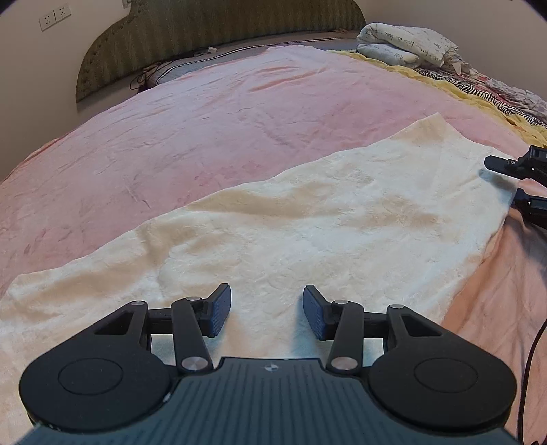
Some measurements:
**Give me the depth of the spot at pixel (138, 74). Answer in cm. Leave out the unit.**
92

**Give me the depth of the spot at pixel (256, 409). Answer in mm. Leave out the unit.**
44

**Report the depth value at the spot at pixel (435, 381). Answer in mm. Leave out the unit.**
46

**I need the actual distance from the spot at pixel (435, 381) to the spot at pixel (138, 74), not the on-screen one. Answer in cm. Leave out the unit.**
135

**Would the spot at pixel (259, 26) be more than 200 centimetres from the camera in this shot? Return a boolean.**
False

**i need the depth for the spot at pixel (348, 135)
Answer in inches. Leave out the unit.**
10

